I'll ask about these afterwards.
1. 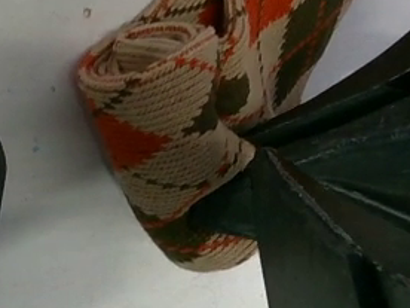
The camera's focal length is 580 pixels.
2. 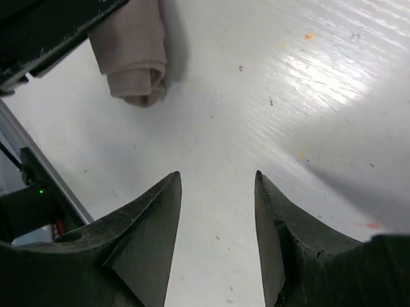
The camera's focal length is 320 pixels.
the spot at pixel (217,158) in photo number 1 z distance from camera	15.6 cm
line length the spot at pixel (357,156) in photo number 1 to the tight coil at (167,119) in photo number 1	5.6 cm
